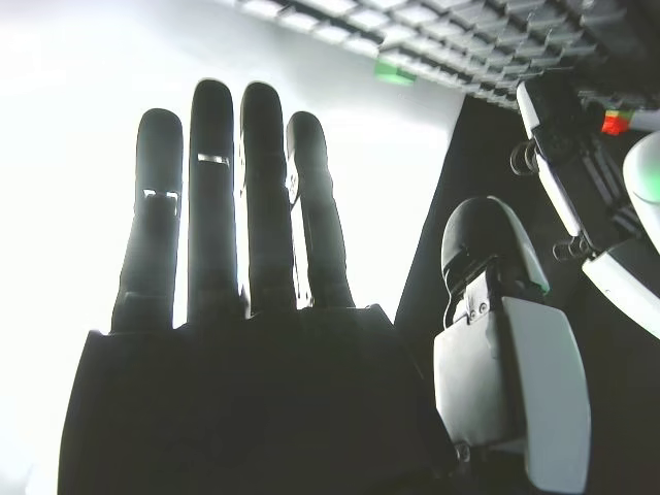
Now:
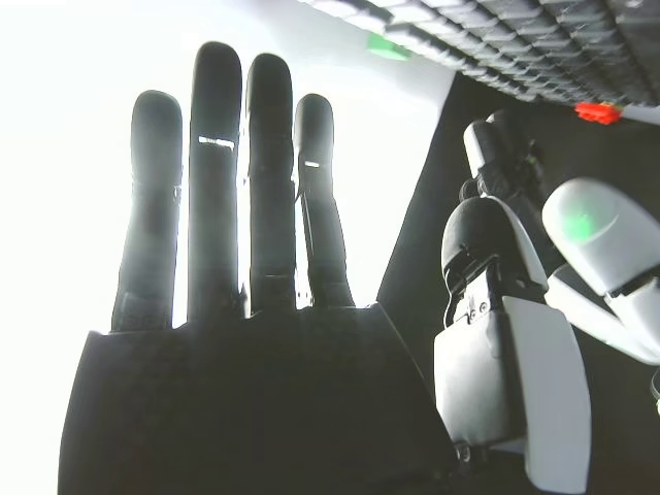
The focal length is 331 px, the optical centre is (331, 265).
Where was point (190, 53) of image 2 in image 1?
hidden
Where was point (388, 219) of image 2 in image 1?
[402, 237]
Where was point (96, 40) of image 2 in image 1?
[129, 78]
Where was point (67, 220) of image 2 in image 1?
[99, 236]
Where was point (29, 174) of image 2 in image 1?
[68, 195]
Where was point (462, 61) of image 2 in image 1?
[455, 77]
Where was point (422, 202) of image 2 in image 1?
[436, 220]
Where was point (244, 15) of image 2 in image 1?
[259, 52]
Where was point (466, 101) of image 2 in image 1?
[476, 121]
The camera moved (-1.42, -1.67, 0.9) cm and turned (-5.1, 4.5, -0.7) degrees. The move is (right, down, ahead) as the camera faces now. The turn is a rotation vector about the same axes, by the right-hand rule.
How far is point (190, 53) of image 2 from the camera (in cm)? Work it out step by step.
Match in image 1: hidden, so can't triangulate
Depth by eye ≈ 26.1 cm
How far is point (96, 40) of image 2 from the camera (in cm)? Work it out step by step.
Match in image 1: (129, 78)
Lens distortion: too large to triangulate
Depth by eye ≈ 22.8 cm
